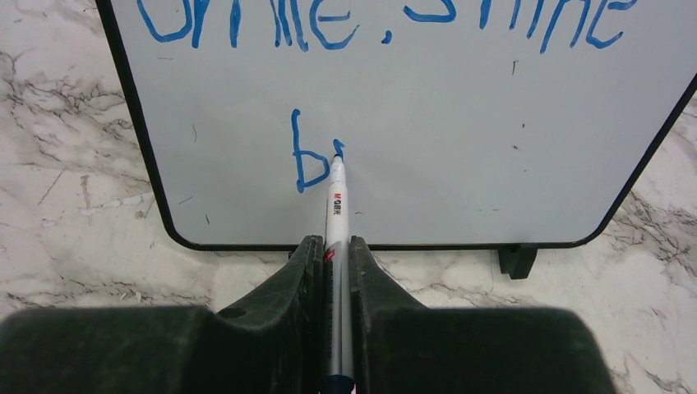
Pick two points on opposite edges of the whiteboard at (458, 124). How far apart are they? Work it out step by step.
Actual size ≈ 29.3 cm
Endpoints: (134, 124), (670, 124)
Size in pixels = 670 - 134 = 536 px
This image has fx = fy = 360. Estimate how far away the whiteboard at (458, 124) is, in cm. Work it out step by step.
Distance from the camera = focal length × actual size / size in pixels = 360 × 29.3 / 536 = 19.7 cm
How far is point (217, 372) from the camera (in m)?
0.032
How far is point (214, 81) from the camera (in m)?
0.170
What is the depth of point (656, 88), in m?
0.188
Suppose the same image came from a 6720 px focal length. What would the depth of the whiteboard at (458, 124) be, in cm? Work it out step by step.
Distance from the camera = focal length × actual size / size in pixels = 6720 × 29.3 / 536 = 367.3 cm
